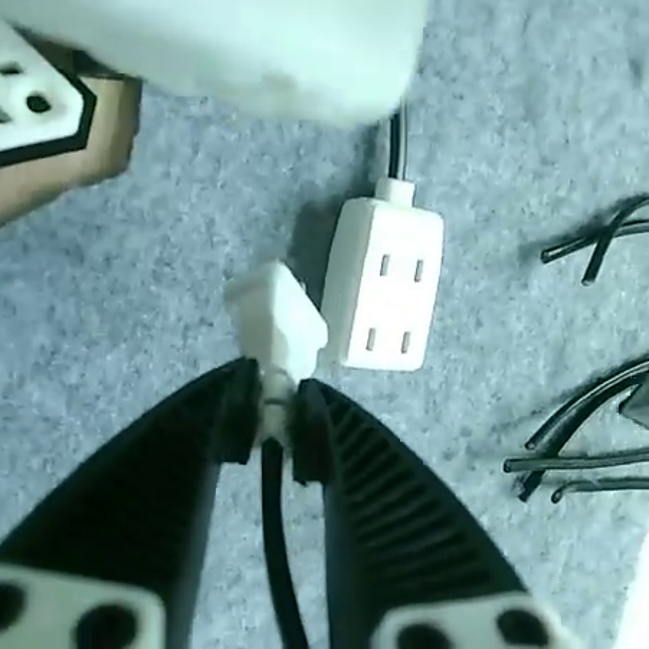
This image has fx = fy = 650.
I'd like the real length of the white outlet socket, please.

5.1 cm

2 cm: is the white outlet socket wider than that?

Yes

Depth reading at the white outlet socket?

17.9 cm

